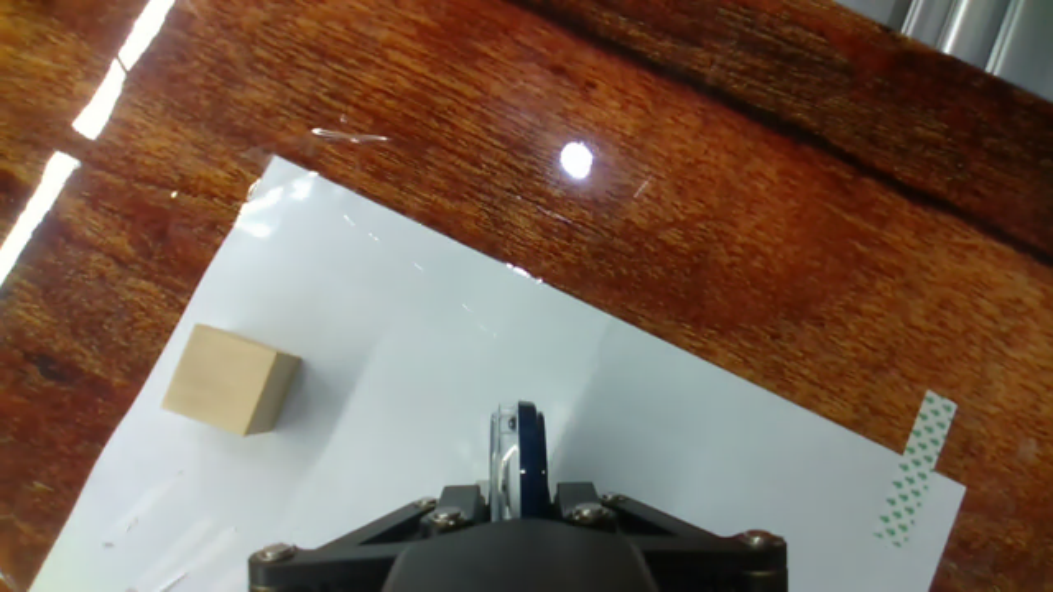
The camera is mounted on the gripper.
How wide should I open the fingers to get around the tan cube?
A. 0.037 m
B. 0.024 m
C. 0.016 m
A. 0.037 m
